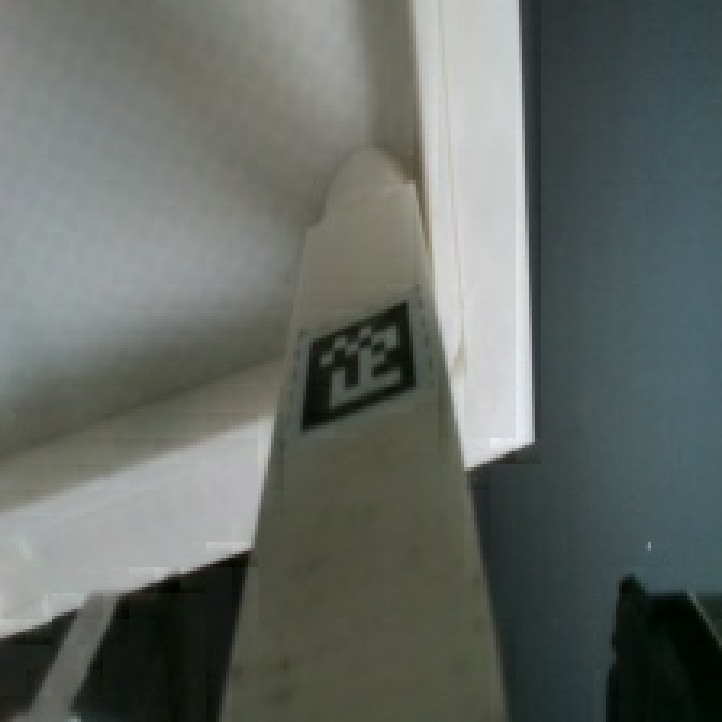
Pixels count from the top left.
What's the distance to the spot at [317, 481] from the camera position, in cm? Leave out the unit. 8.3
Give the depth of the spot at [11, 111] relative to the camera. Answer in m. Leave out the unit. 0.164
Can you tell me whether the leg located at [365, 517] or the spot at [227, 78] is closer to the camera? leg located at [365, 517]
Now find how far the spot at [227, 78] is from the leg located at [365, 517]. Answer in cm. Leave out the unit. 11.9
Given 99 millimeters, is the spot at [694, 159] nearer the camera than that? no
